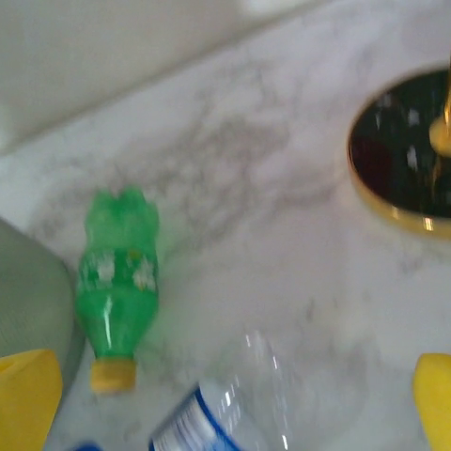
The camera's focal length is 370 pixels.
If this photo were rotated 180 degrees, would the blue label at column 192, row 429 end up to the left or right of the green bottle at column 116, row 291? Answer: Left
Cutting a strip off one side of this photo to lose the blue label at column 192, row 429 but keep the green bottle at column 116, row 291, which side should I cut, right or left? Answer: Right
